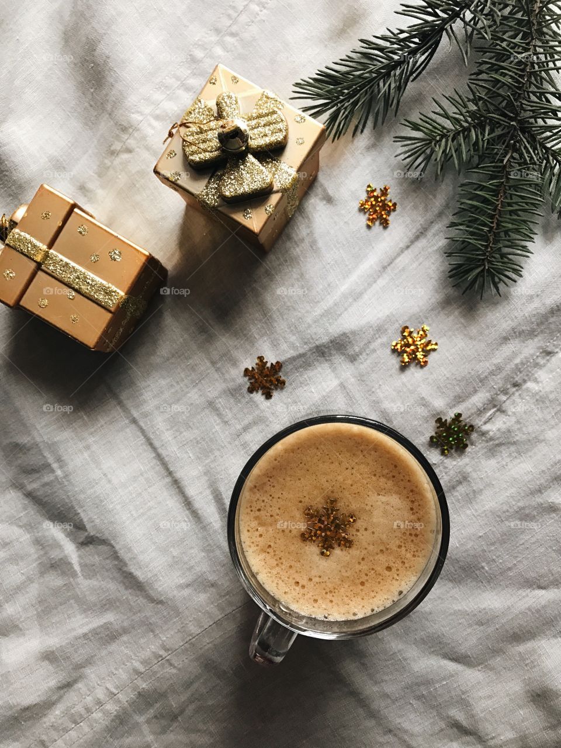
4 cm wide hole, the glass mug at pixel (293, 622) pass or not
Nope
